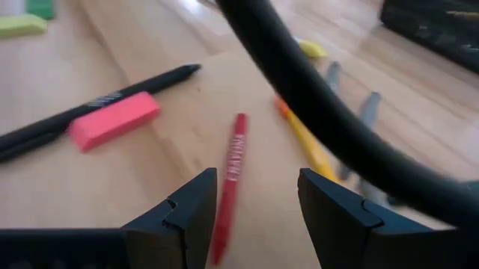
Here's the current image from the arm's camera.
the pink eraser longest dimension (millimeters) ... 51
